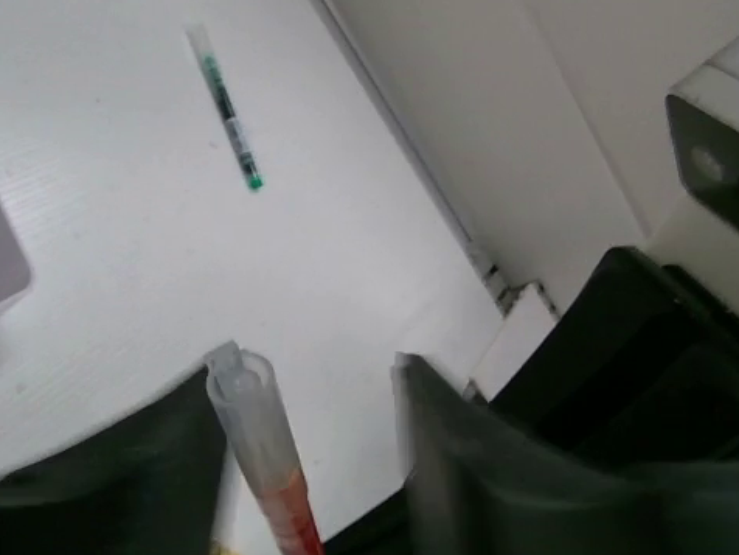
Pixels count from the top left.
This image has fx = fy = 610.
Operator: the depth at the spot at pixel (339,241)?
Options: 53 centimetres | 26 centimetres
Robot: 53 centimetres
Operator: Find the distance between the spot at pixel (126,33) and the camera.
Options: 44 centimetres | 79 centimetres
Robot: 44 centimetres
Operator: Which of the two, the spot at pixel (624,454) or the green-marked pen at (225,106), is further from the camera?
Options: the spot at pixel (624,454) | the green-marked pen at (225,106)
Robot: the green-marked pen at (225,106)
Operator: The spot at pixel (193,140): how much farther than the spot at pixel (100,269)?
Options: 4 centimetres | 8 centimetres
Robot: 8 centimetres
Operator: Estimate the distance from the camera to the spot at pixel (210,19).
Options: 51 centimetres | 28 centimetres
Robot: 51 centimetres
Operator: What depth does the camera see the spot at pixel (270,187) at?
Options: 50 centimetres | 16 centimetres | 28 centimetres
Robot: 50 centimetres
